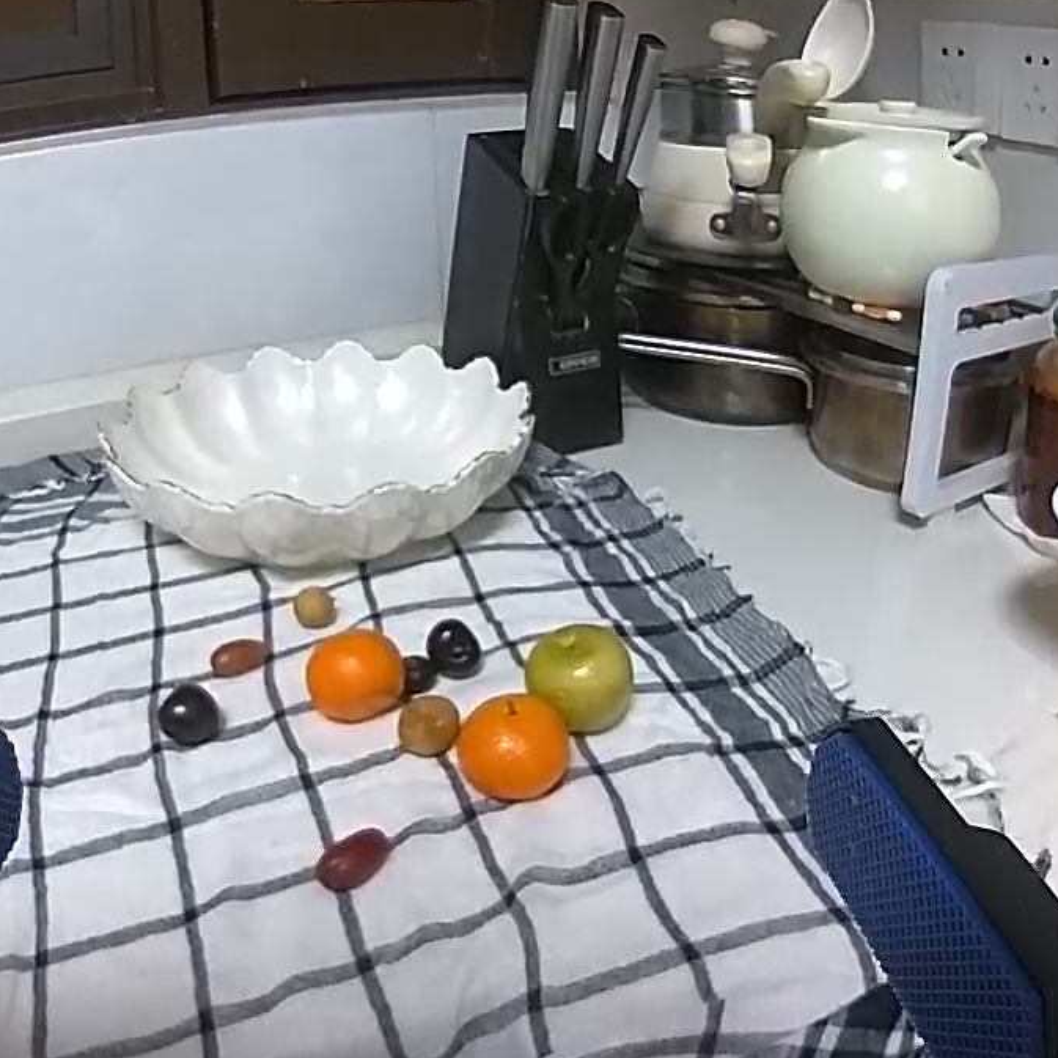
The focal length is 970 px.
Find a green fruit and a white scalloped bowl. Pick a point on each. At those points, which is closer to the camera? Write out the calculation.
Green fruit: at (577, 668), depth ≈ 40.3 cm
White scalloped bowl: at (341, 455), depth ≈ 71.3 cm
Comparison: 40.3 < 71.3
Answer: green fruit
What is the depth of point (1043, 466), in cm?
53.1
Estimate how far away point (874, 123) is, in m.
0.537
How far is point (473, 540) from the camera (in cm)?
59.7
